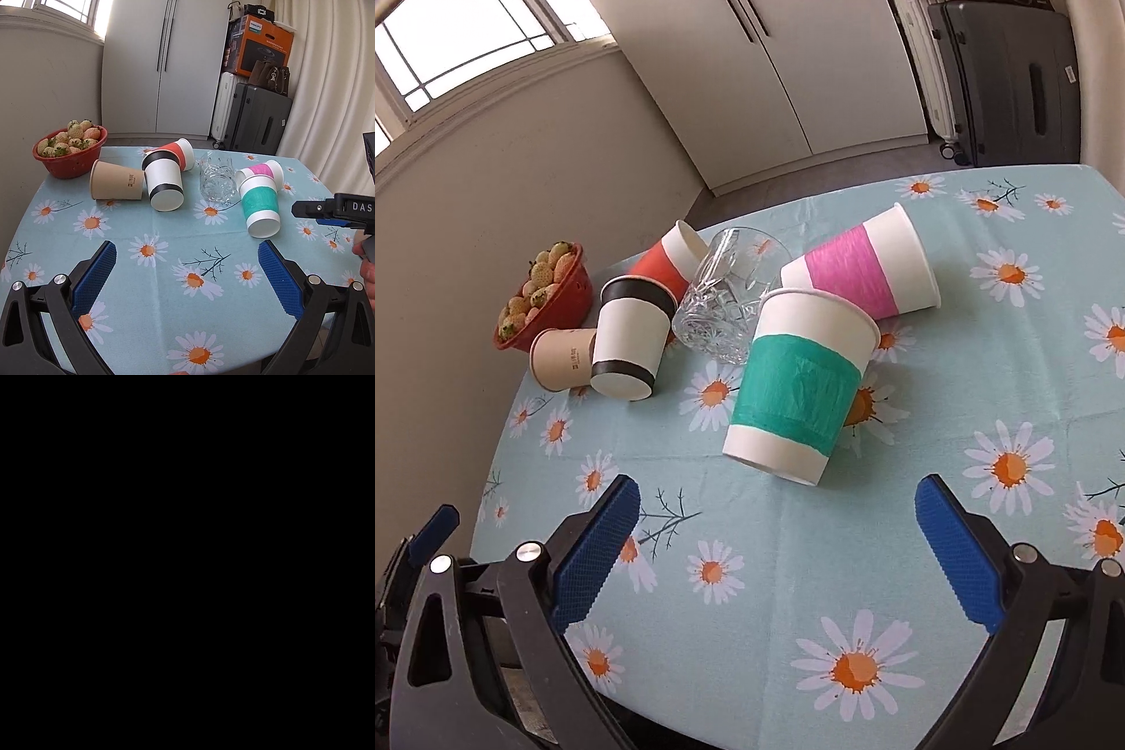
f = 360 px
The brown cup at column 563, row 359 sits 311 millimeters from the camera.
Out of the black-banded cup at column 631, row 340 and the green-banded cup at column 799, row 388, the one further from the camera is the black-banded cup.
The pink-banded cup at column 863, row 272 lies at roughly 195 millimeters from the camera.
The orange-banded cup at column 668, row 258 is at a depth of 303 millimeters.
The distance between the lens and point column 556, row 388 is 340 millimeters.
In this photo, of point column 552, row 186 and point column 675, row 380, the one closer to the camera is point column 675, row 380.
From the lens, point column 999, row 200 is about 247 millimeters away.
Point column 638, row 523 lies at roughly 234 millimeters from the camera.
